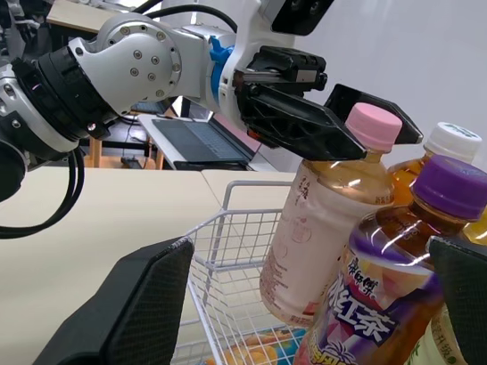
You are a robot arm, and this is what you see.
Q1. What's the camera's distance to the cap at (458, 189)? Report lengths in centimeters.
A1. about 14.4 centimeters

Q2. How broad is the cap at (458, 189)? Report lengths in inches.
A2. about 1.2 inches

